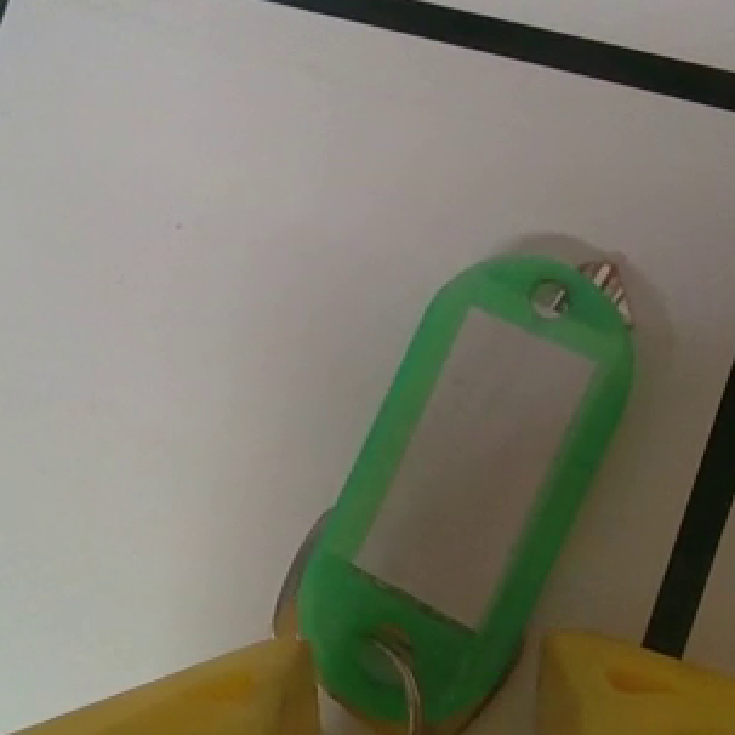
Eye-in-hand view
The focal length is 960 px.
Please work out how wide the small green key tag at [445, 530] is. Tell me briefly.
It measures about 23 millimeters.
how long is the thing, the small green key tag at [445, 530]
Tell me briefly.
It's about 50 millimeters long.
